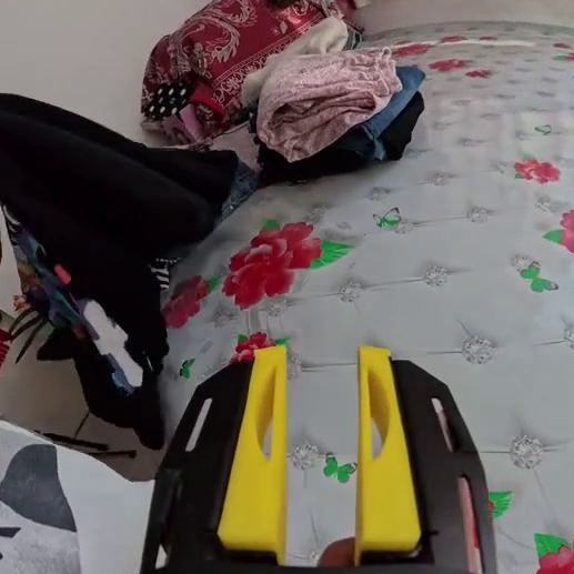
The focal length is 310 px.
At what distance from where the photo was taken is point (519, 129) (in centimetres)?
50.7

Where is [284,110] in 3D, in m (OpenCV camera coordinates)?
(-0.008, -0.352, 0.581)

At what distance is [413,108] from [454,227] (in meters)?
0.317

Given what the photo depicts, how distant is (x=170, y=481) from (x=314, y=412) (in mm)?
304

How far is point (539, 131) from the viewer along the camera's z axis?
18.83 inches

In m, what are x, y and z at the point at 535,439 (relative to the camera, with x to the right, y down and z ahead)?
(0.238, 0.131, 0.210)

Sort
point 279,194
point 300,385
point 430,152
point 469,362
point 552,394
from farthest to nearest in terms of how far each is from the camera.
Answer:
1. point 279,194
2. point 430,152
3. point 300,385
4. point 469,362
5. point 552,394

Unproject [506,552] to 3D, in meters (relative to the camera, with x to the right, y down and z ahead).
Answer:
(0.194, 0.218, 0.157)

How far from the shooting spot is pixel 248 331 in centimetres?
48.9

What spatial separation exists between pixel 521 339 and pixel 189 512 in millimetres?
360

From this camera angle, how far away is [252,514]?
0.055m

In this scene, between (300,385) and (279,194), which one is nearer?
(300,385)

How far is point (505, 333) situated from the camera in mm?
293

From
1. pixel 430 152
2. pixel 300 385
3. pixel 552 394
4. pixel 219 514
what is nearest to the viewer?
pixel 219 514

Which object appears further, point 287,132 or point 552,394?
point 287,132

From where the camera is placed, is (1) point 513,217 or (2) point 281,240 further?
(2) point 281,240

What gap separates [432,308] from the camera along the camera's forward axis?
0.363 metres

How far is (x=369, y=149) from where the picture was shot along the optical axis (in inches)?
22.59

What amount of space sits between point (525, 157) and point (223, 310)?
0.623 metres

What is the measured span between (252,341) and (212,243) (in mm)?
344

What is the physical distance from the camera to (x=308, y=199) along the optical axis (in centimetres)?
65.2

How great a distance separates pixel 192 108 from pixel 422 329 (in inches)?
58.72

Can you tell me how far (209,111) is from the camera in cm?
135.6
